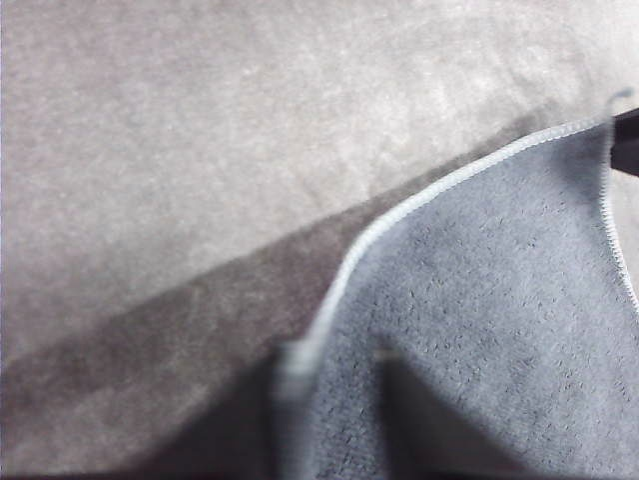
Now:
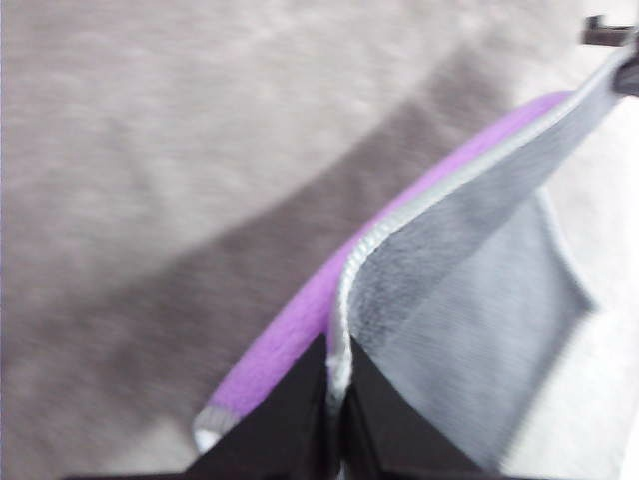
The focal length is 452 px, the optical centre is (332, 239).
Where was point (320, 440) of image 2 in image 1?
on the gripper
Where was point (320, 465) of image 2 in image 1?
on the gripper
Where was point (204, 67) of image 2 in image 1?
[306, 255]
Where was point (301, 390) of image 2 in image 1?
on the gripper
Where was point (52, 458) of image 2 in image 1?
out of view
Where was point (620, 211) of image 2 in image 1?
out of view
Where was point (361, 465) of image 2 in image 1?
on the gripper
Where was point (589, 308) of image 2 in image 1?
out of view
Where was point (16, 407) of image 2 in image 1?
out of view
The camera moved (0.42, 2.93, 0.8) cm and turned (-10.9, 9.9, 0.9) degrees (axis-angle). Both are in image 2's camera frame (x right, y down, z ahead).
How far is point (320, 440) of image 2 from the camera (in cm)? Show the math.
Same point in image 1: it moves with the camera, so can't triangulate
Depth by eye ≈ 9.4 cm
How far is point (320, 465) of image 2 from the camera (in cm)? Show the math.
Same point in image 1: it moves with the camera, so can't triangulate
Depth by eye ≈ 9.6 cm
